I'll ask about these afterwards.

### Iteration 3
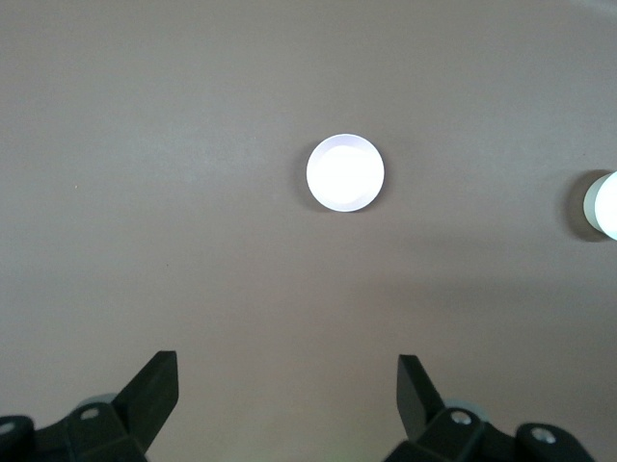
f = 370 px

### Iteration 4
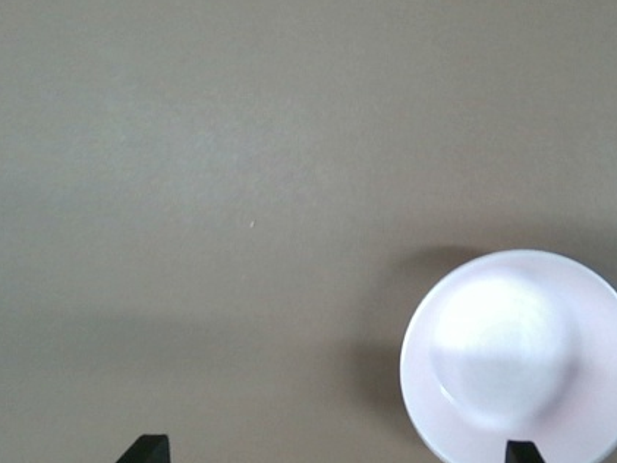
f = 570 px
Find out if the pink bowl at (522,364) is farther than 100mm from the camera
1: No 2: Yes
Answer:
2
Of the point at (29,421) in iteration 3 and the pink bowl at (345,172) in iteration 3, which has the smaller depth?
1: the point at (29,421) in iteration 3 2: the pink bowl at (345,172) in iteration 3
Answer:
1
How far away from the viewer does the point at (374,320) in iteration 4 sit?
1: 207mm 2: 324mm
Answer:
2
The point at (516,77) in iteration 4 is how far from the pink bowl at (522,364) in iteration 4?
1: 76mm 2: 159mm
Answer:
2
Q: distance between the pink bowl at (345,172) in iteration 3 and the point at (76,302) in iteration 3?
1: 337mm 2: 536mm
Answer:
2
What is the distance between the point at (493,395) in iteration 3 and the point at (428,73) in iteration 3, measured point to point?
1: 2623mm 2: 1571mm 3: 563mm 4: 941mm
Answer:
3
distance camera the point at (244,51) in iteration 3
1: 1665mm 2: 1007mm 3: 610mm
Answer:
3
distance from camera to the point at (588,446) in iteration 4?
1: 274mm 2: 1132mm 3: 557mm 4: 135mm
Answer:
1
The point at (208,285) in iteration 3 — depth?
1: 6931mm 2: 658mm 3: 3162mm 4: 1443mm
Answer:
2
